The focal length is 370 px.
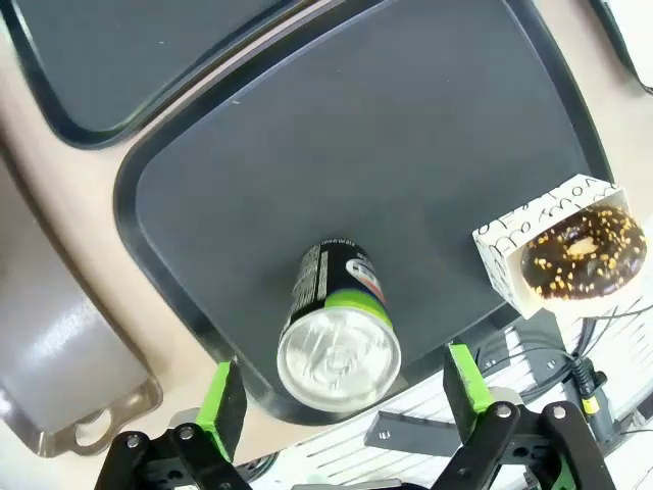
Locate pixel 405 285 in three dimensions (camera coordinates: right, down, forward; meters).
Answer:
(0.058, 0.026, 0.265)

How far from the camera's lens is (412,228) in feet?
0.830

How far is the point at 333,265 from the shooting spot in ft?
0.639

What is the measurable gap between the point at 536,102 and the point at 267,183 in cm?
20.2

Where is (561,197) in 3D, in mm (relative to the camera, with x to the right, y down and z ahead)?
(170, -38, 228)

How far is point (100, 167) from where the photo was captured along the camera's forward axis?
9.32 inches

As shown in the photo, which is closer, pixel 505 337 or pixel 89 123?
pixel 89 123

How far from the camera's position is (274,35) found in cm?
21.2

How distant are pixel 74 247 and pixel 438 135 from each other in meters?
0.292

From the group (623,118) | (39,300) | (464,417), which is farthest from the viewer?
(39,300)

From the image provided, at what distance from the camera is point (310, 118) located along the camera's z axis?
0.755ft

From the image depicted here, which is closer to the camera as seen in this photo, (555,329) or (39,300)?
(39,300)

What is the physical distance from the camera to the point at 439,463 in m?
0.521

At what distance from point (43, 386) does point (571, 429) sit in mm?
443

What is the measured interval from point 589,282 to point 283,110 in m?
0.217

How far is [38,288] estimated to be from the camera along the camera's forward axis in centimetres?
26.1

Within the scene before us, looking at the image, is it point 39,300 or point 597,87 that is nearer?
point 597,87

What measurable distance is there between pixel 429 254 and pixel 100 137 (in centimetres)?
25.5

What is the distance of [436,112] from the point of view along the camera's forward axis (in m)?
0.229

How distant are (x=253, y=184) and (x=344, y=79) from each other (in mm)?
92

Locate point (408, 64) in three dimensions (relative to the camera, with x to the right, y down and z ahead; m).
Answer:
(0.054, -0.122, 0.219)

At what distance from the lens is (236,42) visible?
0.691 feet

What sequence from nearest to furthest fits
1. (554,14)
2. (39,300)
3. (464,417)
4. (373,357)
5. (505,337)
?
(464,417)
(373,357)
(554,14)
(39,300)
(505,337)
